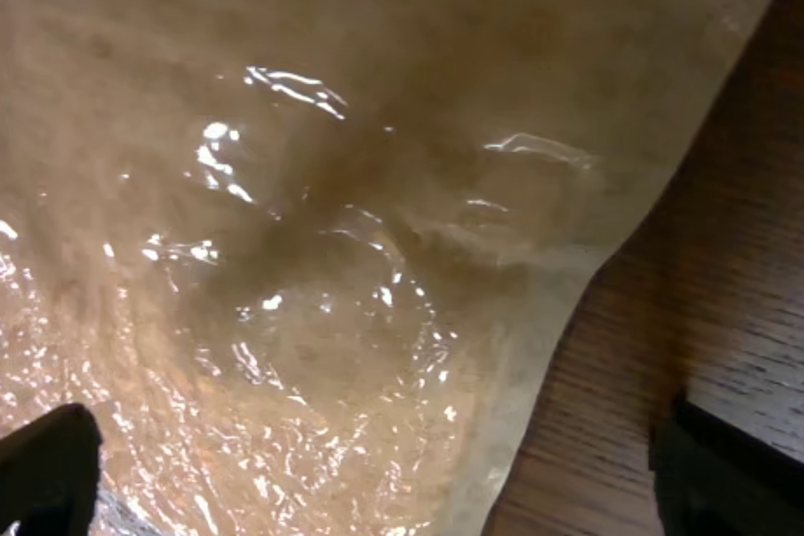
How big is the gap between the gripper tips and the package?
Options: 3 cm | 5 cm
5 cm
